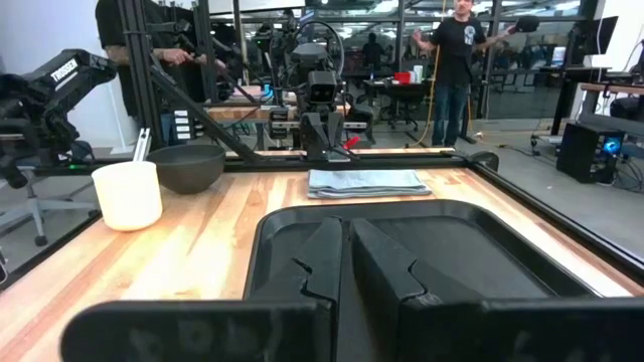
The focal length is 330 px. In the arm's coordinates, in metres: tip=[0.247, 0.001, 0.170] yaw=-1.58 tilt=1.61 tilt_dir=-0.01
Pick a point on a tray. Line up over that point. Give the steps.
Tray: at (443, 245)
Spot straight below the gripper: below the image
Error right in the image ≈ 0.153 m
Error up in the image ≈ 0.304 m
Image right, in the arm's axes = (cos(yaw), sin(yaw)) = (cos(-1.58), sin(-1.58)) = (-0.009, -1.000)
Image up, in the arm's axes = (-sin(yaw), cos(yaw)) = (1.000, -0.009)
Move = error right * image right + error up * image up = 0.153 * (-0.009, -1.000) + 0.304 * (1.000, -0.009) = (0.303, -0.156) m
Target = tip + move = (0.247, 0.001) + (0.303, -0.156) = (0.550, -0.155) m
Length of the move = sqrt(0.303^2 + (-0.156)^2) = 0.341 m
Already lined up (within 0.02 m)? 0.341 >= 0.02, so no
